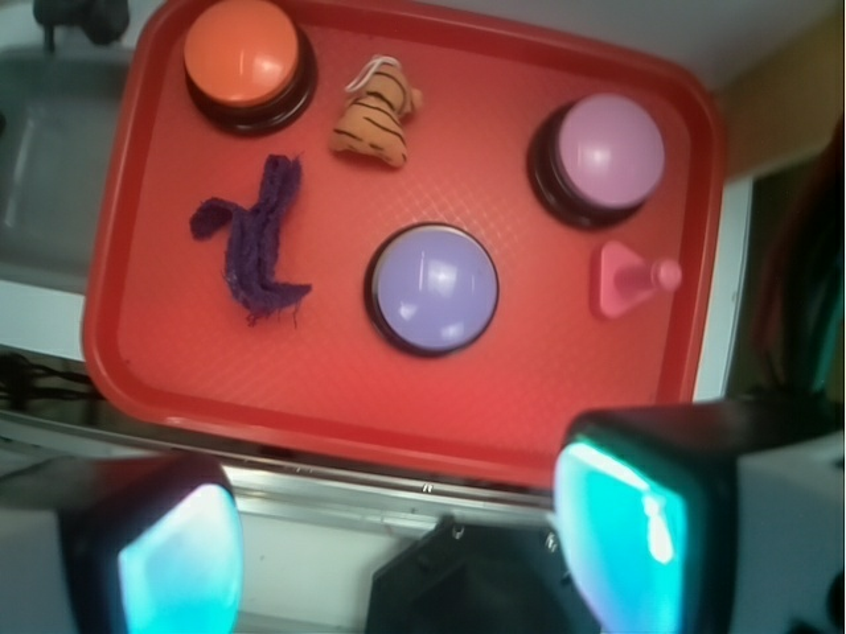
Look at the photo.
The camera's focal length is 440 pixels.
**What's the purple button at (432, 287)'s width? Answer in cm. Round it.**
8 centimetres

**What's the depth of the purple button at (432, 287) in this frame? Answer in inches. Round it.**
10 inches

